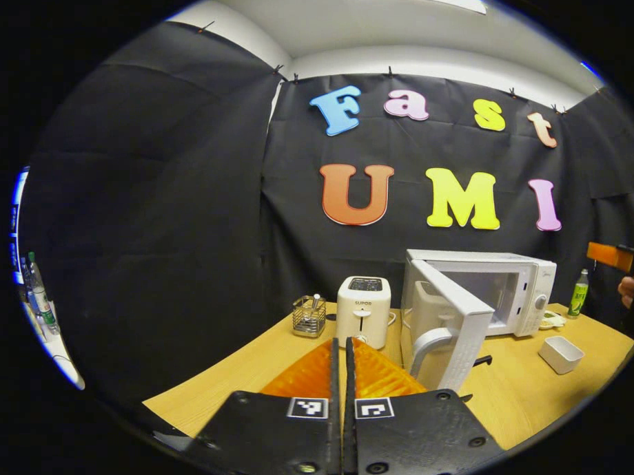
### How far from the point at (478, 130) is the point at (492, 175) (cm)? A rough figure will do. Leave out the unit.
29

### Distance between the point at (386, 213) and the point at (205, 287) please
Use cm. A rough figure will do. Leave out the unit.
80

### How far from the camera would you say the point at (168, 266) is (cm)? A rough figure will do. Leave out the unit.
64

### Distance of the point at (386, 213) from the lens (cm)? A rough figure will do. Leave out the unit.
87

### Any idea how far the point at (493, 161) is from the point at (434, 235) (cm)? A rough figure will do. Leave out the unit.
53

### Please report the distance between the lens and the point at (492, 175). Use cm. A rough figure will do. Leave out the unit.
73

